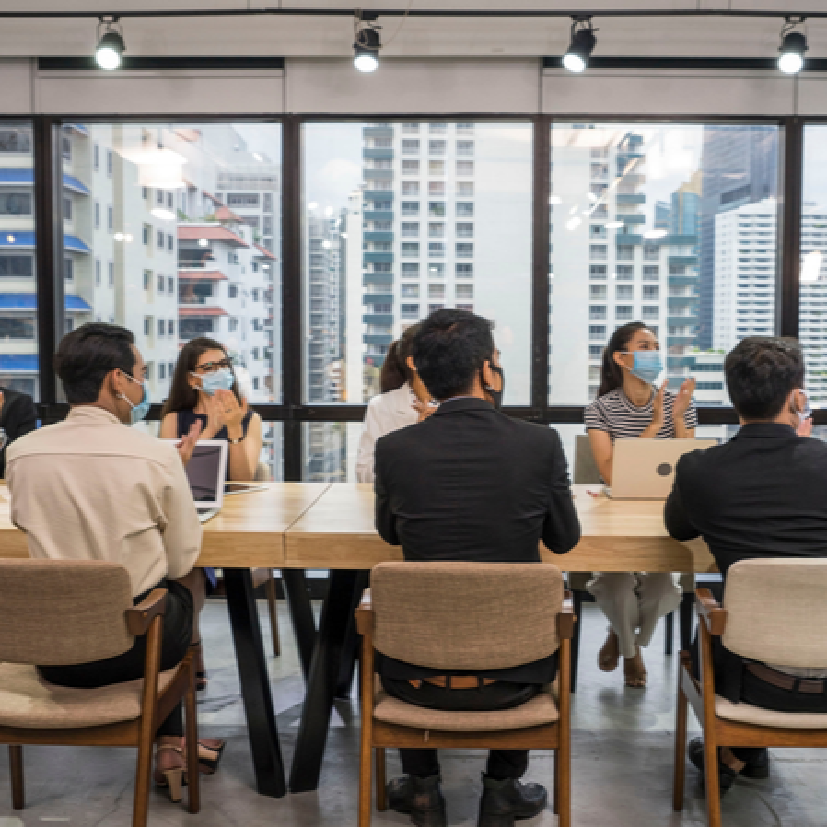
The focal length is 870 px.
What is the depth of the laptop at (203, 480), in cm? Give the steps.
Opposite edges: (207, 440), (202, 522)
True span ≈ 27.0 cm
Span in the image = √((207 - 202)² + (522 - 440)²) = 82 px
Distance = focal length × true span / span in the image = 870 × 27.0 / 82 = 286.5 cm
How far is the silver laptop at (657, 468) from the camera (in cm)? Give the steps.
Opposite edges: (613, 445), (717, 444)
True span ≈ 35.5 cm
Span in the image = √((717 - 613)² + (445 - 444)²) = 104 px
Distance = focal length × true span / span in the image = 870 × 35.5 / 104 = 297.0 cm
